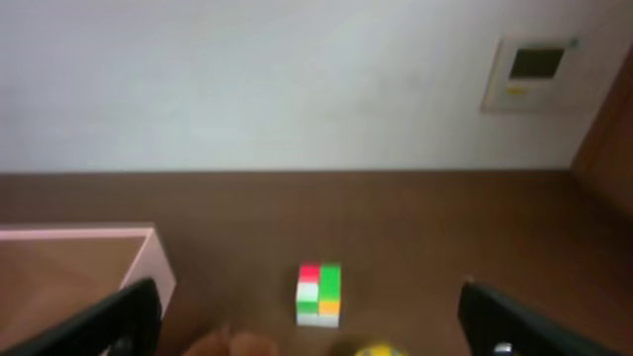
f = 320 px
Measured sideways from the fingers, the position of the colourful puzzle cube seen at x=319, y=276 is 6 millimeters to the right.
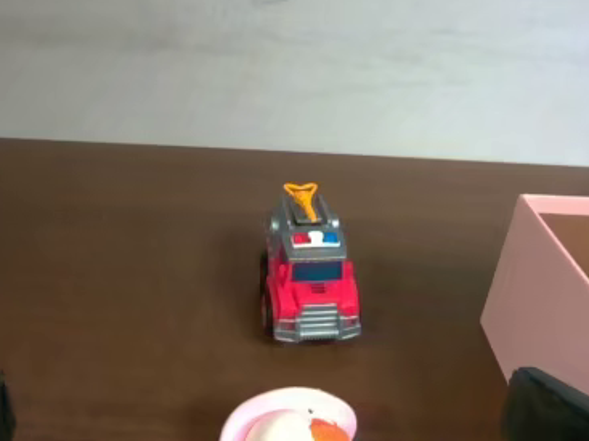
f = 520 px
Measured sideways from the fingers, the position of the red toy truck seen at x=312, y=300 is 33 millimeters to the right.
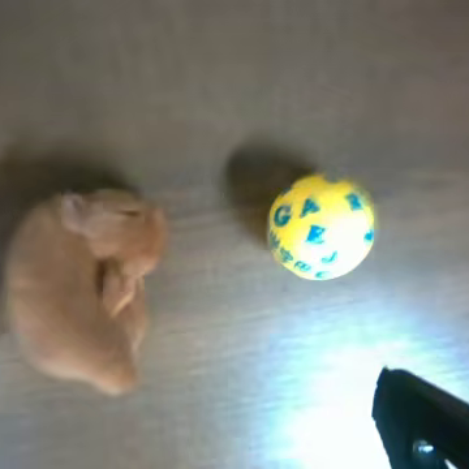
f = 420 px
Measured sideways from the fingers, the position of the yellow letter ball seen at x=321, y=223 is 78 millimeters to the right.
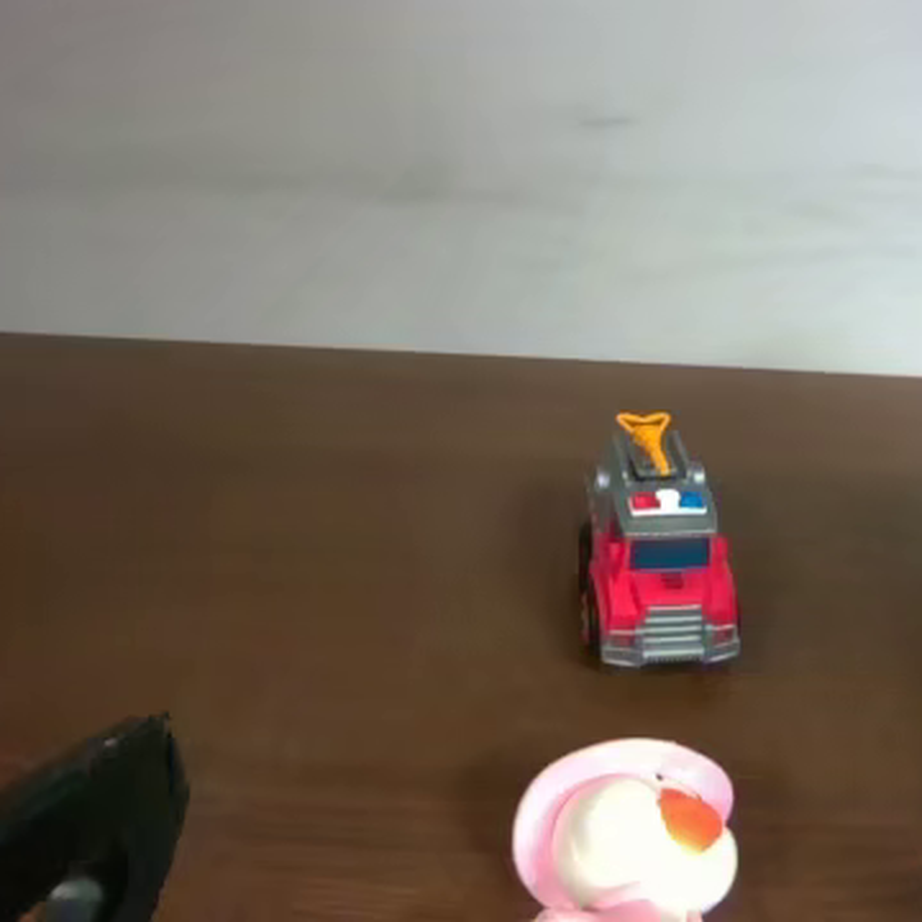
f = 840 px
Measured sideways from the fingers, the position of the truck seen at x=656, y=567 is 30 millimeters to the right.
